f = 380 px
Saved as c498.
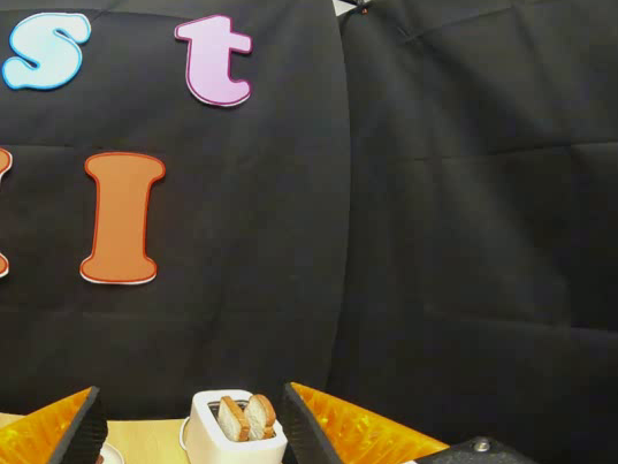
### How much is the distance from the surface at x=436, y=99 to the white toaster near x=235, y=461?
Best guess: 88.7 centimeters.

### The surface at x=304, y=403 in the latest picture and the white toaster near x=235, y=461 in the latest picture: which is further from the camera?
The white toaster near x=235, y=461 in the latest picture lies farther out.

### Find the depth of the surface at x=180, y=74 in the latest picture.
Roughly 71.0 centimeters from the viewpoint.

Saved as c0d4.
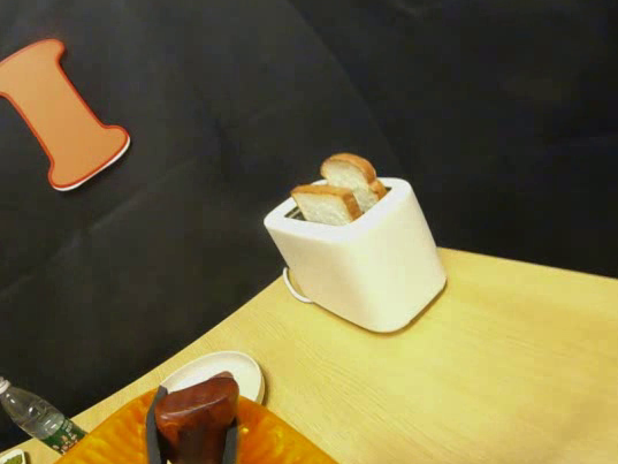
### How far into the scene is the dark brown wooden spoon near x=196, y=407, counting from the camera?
9.7 centimeters, roughly.

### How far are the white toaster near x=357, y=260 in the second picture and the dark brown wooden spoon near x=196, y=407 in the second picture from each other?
I get 28.2 centimeters.

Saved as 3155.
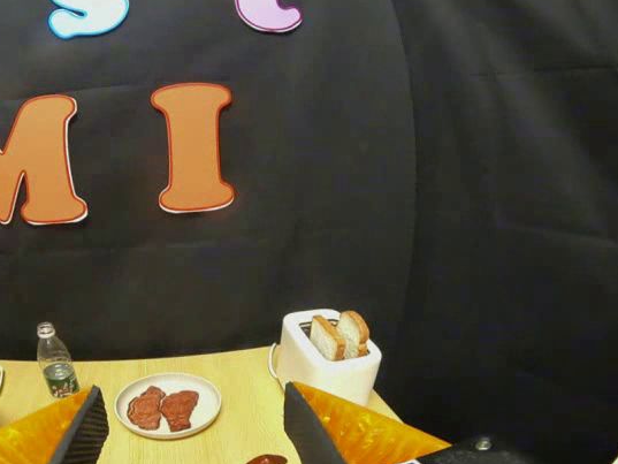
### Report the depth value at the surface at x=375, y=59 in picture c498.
The surface at x=375, y=59 in picture c498 sits about 92.3 centimeters away.

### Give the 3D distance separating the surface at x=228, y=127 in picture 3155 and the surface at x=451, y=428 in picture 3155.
It's about 98.6 centimeters.

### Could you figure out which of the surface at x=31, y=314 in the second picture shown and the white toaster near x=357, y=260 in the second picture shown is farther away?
It's the surface at x=31, y=314 in the second picture shown.

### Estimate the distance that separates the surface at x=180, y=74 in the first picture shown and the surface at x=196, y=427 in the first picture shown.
Just about 80.0 centimeters.

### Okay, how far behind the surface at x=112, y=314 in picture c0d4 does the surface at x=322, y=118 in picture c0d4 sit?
17.7 centimeters.

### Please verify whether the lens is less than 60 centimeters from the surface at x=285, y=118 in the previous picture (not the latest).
no

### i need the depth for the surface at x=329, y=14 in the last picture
Around 75.5 centimeters.

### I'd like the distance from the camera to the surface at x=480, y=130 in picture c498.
The camera is 70.2 centimeters from the surface at x=480, y=130 in picture c498.

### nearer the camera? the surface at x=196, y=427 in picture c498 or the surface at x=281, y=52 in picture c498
The surface at x=196, y=427 in picture c498 is closest.

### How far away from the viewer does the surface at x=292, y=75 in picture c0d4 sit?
Somewhere near 70.8 centimeters.

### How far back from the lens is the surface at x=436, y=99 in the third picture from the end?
Maybe 78.5 centimeters.

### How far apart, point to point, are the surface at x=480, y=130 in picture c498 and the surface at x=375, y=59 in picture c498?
My estimate is 40.5 centimeters.

